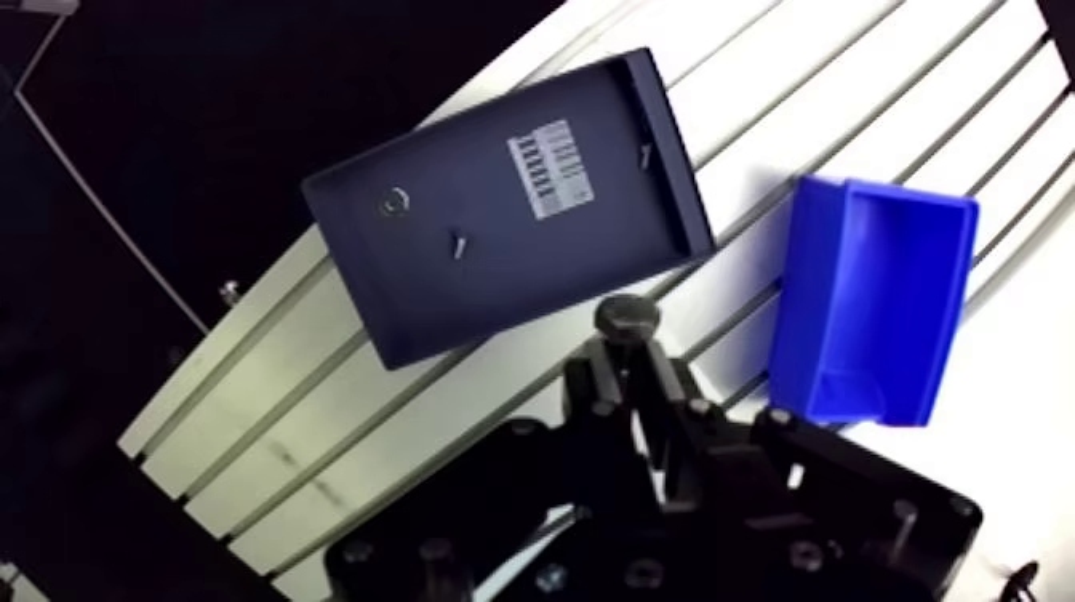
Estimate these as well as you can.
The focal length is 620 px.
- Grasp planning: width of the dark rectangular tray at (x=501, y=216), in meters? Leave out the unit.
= 0.128
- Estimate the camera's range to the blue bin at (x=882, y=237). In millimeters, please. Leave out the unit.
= 367
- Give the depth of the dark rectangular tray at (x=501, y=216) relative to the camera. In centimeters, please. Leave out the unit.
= 36.2
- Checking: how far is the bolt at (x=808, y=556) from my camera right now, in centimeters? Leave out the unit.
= 7.9
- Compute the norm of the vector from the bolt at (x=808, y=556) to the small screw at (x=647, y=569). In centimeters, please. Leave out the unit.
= 2.5
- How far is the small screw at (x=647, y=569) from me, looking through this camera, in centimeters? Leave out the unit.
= 8.1
